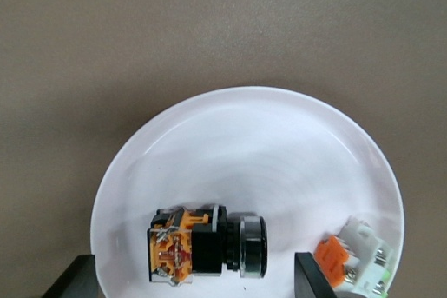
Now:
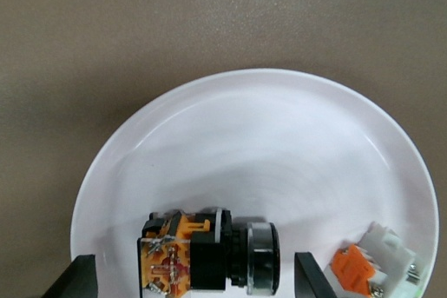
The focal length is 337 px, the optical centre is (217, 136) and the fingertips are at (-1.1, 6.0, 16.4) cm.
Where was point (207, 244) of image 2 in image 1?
[205, 233]
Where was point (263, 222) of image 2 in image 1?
[254, 216]
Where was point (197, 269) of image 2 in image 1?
[197, 255]
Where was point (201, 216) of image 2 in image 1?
[201, 212]
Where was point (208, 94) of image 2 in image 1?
[206, 107]
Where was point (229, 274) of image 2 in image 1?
[225, 260]
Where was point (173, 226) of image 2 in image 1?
[177, 219]
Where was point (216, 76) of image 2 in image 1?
[212, 92]
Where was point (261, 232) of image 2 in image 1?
[252, 224]
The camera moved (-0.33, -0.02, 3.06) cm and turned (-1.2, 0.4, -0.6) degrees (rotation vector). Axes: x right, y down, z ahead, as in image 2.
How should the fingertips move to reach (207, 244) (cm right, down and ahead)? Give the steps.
In image 1: (205, 233)
Lens distortion: small
Without the rotation = (205, 233) rotated by (1.2, -0.4, 0.6) degrees = (202, 225)
Shift in y = 225 - 244 = -19 px
Pixels from centre = 225 - 136 = 89 px
Depth = (focal length × move down - pixels from centre × move ahead) / shift = (337 × (-0.02) - 89 × 3.06) / (-19) = (-6.74 - 272.34) / (-19) = -279.08 / (-19) = 14.7 cm
Right of the camera = (x - centre x) × depth / focal length = (207 - 217) × 14.7 / 337 = -0.4 cm
Down from the camera = (y - centre y) × depth / focal length = (244 - 136) × 14.7 / 337 = 4.7 cm
Offset = (right, down, depth) - fingertips = (-0.4, 4.7, 14.7) - (-1.1, 6.0, 16.4) = (0.7, -1.3, -1.7) cm
Between the fingers? maybe
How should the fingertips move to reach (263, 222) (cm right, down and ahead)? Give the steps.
In image 1: (254, 216)
Lens distortion: small
Without the rotation = (254, 216) rotated by (1.2, -0.4, 0.6) degrees = (251, 209)
Shift in y = 209 - 222 = -13 px
Pixels from centre = 209 - 136 = 73 px
Depth = (focal length × move down - pixels from centre × move ahead) / shift = (337 × (-0.02) - 73 × 3.06) / (-13) = (-6.74 - 223.38) / (-13) = -230.12 / (-13) = 17.7 cm
Right of the camera = (x - centre x) × depth / focal length = (263 - 217) × 17.7 / 337 = 2.4 cm
Down from the camera = (y - centre y) × depth / focal length = (222 - 136) × 17.7 / 337 = 4.5 cm
Offset = (right, down, depth) - fingertips = (2.4, 4.5, 17.7) - (-1.1, 6.0, 16.4) = (3.5, -1.5, 1.3) cm
Between the fingers? maybe
